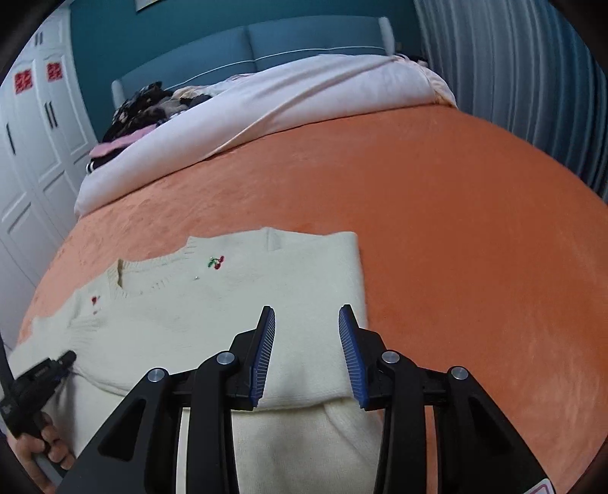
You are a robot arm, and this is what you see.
What's the distance to point (458, 169) from the camera position (centimetres)? Answer in a sentence. -> I'd estimate 36.6 cm.
What's the distance to point (284, 436) from the camera position (centimetres)? Answer in a sentence. -> I'd estimate 12.4 cm.
What's the distance to point (453, 323) from the camera position (centimetres)? Answer in a sentence. -> I'd estimate 17.2 cm.
What's the distance to point (204, 285) from the camera position (centimetres)? Answer in a sentence. -> I'd estimate 23.7 cm.
What's the distance to point (161, 356) from the camera position (centimetres)? Answer in a sentence. -> I'd estimate 17.6 cm.
What's the distance to point (171, 229) from the camera position (centimetres)? Answer in a sentence. -> I'd estimate 36.3 cm.
Find out if point (133, 226) is farther than 78 cm from the camera
(Y/N) -> N
